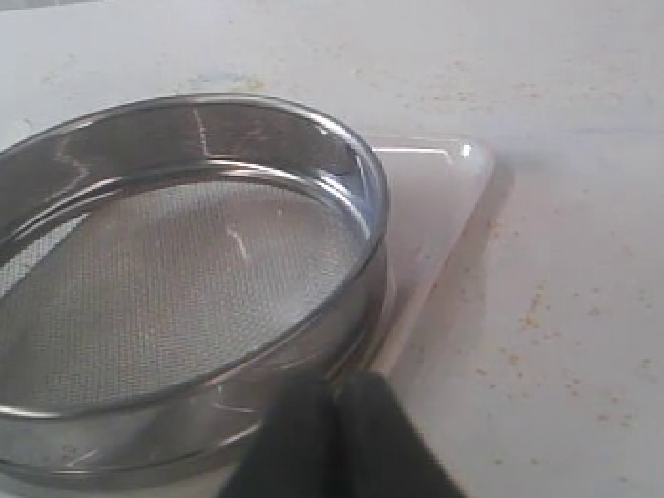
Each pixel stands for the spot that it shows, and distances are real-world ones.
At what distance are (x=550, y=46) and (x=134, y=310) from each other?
298mm

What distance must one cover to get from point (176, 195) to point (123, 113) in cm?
5.0

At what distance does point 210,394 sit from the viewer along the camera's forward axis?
311 millimetres

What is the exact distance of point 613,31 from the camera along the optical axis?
0.559 m

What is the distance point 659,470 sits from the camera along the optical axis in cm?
31.1

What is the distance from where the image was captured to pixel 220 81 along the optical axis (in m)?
0.602

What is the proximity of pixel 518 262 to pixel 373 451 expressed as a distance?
12.64 inches

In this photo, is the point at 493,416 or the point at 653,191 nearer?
the point at 493,416

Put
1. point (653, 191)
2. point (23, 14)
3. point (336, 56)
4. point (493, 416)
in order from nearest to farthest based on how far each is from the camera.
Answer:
1. point (493, 416)
2. point (653, 191)
3. point (336, 56)
4. point (23, 14)

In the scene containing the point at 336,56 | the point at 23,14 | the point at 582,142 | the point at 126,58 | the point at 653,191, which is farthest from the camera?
the point at 23,14

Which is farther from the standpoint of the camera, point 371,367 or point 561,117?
point 561,117

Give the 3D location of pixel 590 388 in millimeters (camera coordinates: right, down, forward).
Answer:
(93, 50, 344)

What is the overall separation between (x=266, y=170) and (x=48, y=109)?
0.223 metres

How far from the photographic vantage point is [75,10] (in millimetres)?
759

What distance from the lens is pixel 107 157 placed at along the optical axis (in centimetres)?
46.7

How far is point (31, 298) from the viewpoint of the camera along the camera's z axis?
17.22 inches

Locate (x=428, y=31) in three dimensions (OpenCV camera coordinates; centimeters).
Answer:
(6.3, -14.1, 60.5)

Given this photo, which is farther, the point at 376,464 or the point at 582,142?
the point at 582,142

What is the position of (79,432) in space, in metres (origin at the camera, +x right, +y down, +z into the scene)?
(-0.082, 0.059, 0.308)

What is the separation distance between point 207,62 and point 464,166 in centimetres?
23.8

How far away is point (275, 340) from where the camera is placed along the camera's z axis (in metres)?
0.319

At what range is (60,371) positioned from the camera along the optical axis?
398 millimetres

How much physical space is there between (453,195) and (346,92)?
0.452 ft
